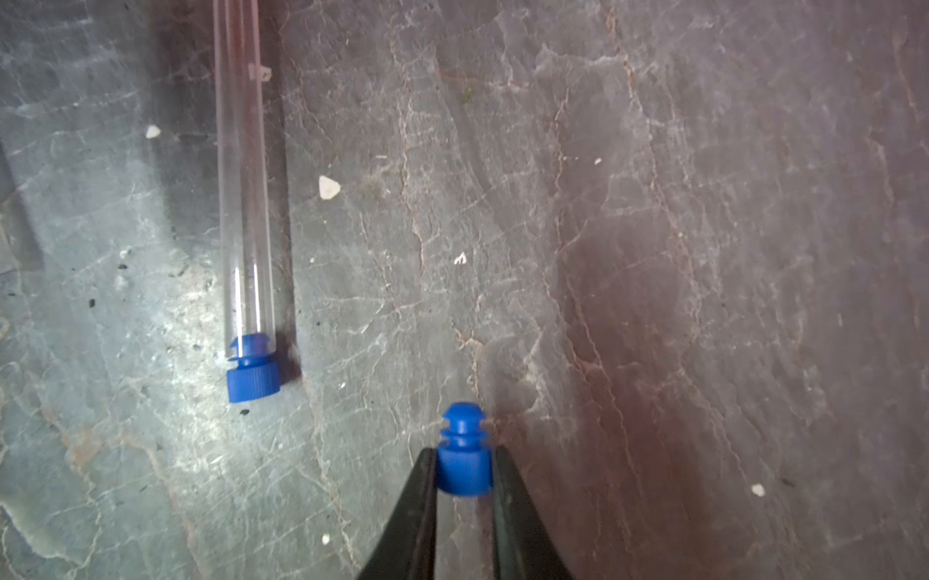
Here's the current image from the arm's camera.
the blue stopper located at (x=462, y=474) width estimate = 1.5 centimetres
range to the test tube located at (x=253, y=381) = 10.9 centimetres
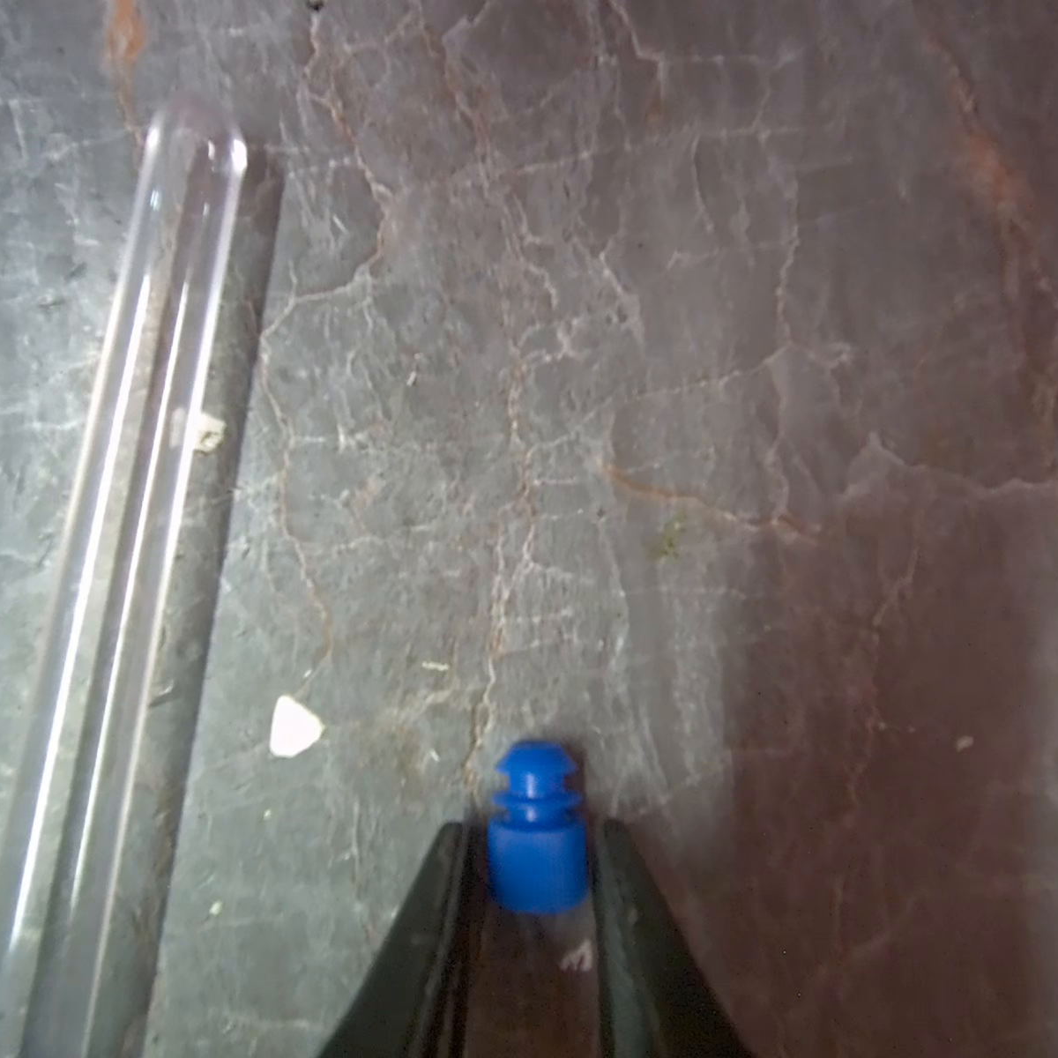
range to the test tube located at (x=35, y=1011) = 9.0 centimetres
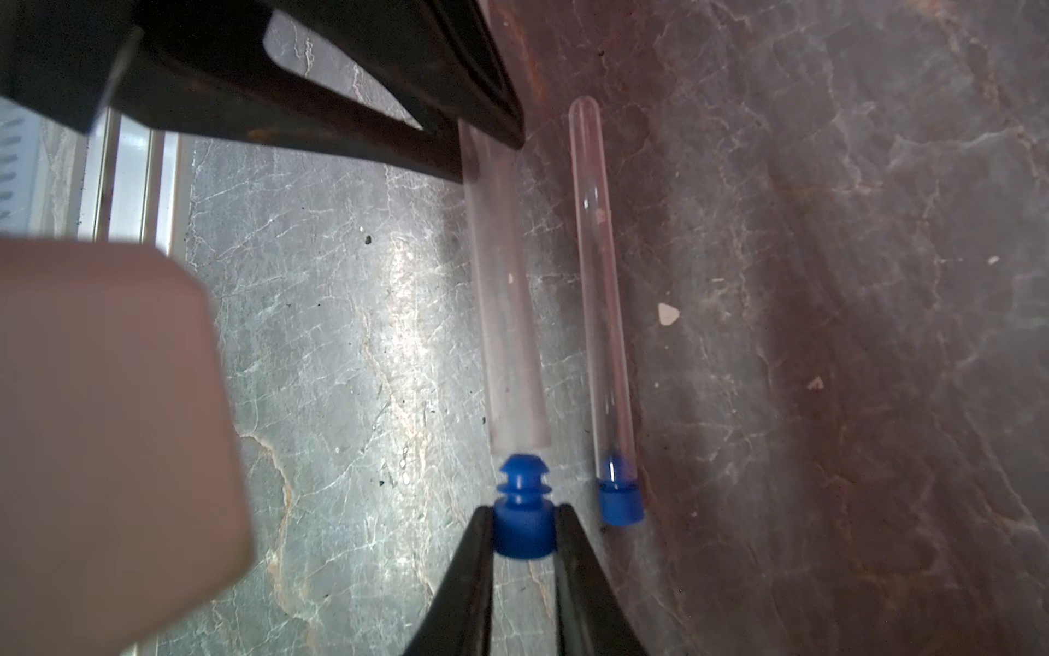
range to the blue stopper located at (x=522, y=538) = 8.7 centimetres
